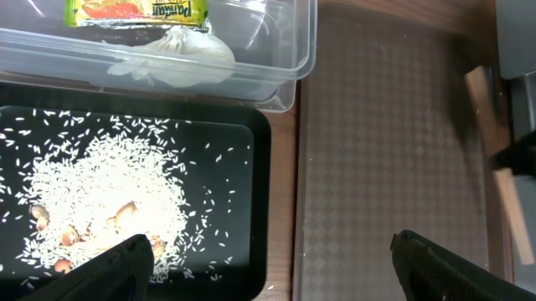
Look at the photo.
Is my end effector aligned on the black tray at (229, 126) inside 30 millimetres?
Nope

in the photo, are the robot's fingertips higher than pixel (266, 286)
Yep

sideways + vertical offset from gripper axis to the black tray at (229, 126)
45 millimetres left, 37 millimetres down

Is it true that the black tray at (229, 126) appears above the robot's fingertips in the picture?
Yep

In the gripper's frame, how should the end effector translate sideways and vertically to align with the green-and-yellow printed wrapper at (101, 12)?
166 millimetres left, 78 millimetres up

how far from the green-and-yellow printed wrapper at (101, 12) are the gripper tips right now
292 millimetres

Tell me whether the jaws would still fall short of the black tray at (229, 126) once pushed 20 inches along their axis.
Nope

